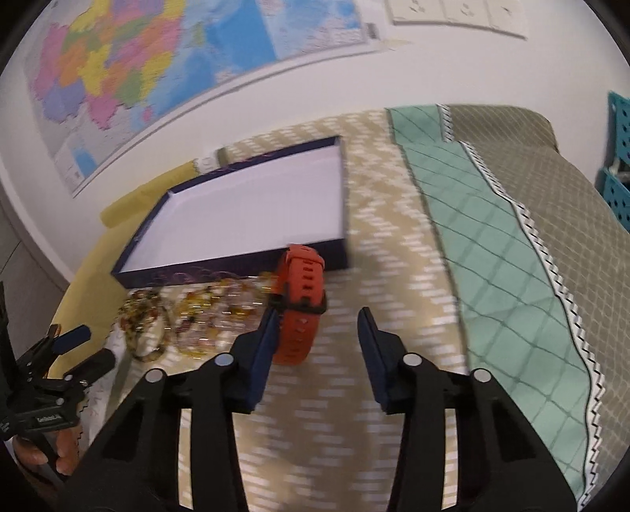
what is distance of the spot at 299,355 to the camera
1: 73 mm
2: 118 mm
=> 2
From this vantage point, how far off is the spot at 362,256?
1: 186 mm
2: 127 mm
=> 1
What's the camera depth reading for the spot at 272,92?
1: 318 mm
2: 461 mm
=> 1
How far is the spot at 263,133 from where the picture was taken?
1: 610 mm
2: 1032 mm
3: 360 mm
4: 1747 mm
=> 3
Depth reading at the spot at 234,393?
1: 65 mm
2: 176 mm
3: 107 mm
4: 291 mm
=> 1
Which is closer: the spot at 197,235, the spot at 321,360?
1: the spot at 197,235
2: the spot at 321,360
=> 2
